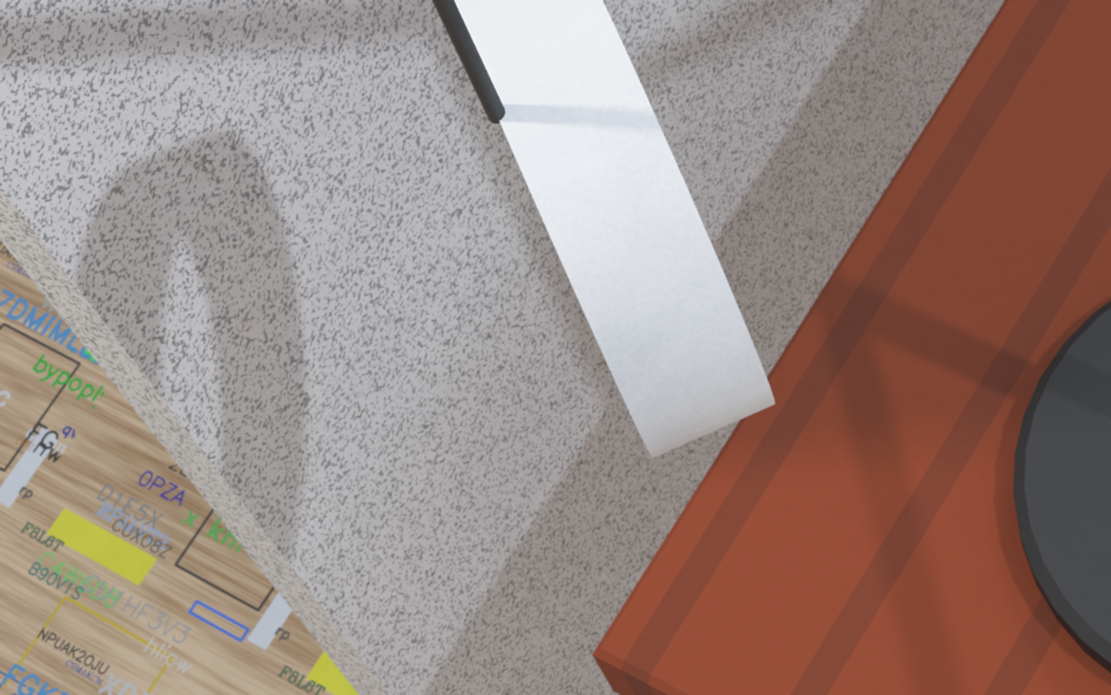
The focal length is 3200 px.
Q: How far is the spot at (719, 271) from where the picture was taken, in mm? Just the number.
A: 534
Q: i need the depth for the spot at (61, 320)
I need it in mm. Just the number.
A: 1968
Q: Verify: the spot at (546, 245) has smaller depth from the camera than the spot at (542, 8). Return a boolean.
A: False
Q: The spot at (488, 268) or the spot at (495, 101), farther from camera?
A: spot at (488, 268)
Q: Find the distance between the spot at (661, 234) and the camera. I need it in mm. Just the number.
A: 531
